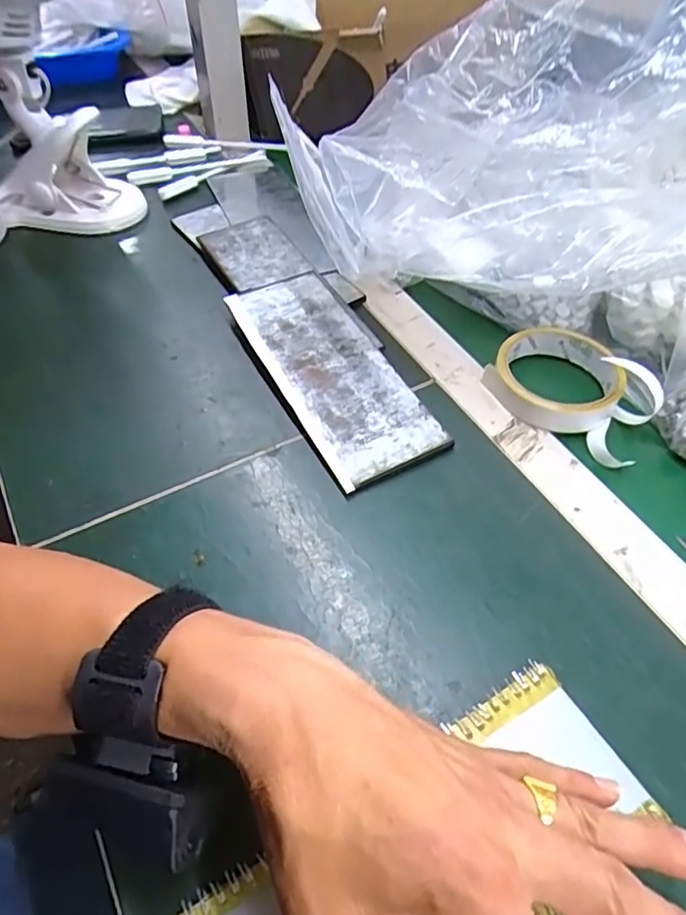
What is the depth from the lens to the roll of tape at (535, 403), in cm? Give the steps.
Edge pixels: (499, 349), (610, 416)
Actual size across the view ~ 9.5 cm
Apparent size = sqrt((610 - 499)**2 + (416 - 349)**2) = 130 px
Focal length ~ 590 px
Depth = focal length * actual size / apparent size = 590 * 9.5 / 130 = 43.1 cm
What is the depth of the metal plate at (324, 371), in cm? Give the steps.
Edge pixels: (278, 283), (399, 468)
Actual size across the view ~ 16.4 cm
Apparent size = sqrt((399 - 278)**2 + (468 - 283)**2) = 221 px
Depth = focal length * actual size / apparent size = 590 * 16.4 / 221 = 43.8 cm
